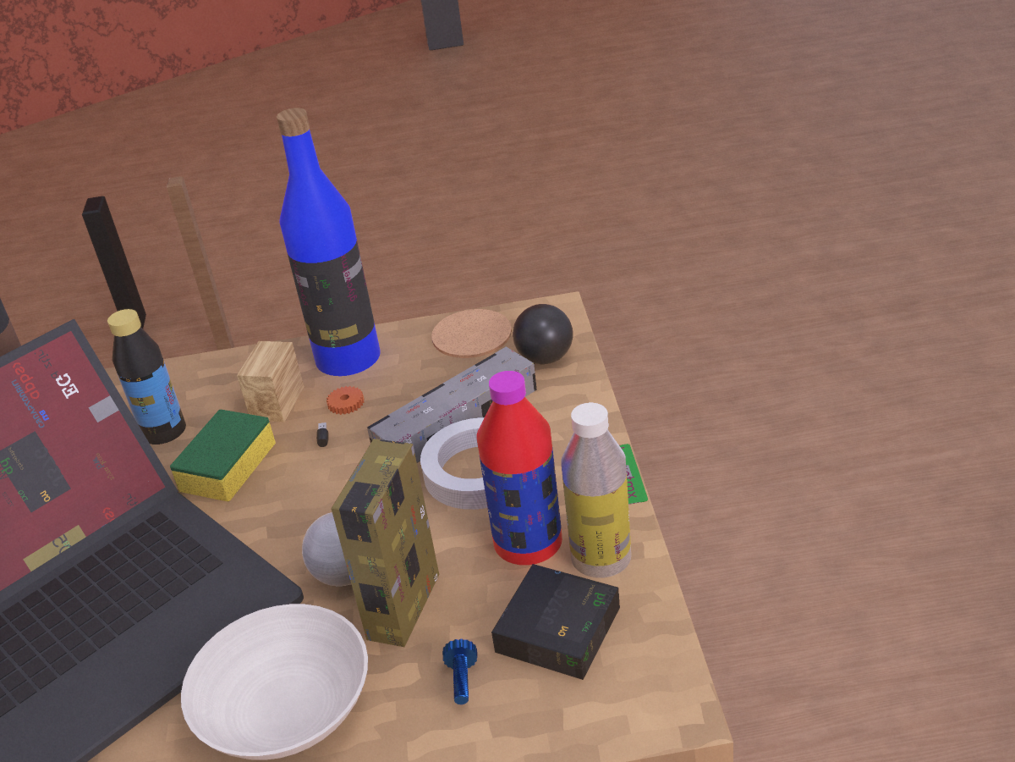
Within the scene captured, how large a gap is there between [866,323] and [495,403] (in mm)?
1735

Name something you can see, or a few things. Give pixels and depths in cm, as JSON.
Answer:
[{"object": "coaster", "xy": [471, 333], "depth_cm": 135.7}, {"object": "plug", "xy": [322, 435], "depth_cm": 122.0}]

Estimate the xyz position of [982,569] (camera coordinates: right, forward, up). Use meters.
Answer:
(0.788, 1.939, -0.312)

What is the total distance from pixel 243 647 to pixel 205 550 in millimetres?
146

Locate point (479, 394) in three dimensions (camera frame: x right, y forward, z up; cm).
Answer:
(-2.9, 120.8, -1.4)

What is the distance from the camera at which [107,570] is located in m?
1.093

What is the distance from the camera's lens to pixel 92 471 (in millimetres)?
1131

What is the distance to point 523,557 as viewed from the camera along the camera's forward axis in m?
1.053

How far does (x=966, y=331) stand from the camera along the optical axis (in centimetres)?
245.9

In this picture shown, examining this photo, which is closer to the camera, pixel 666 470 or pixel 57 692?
pixel 57 692

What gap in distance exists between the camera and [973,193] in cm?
290.3

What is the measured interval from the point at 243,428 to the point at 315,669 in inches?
12.42

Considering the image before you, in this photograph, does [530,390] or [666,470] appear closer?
[530,390]

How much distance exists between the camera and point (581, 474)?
96.9 cm

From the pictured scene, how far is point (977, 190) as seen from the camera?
9.562ft

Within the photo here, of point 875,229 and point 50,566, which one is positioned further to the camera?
point 875,229

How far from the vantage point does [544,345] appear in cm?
125.8

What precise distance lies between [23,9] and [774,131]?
94.21 inches
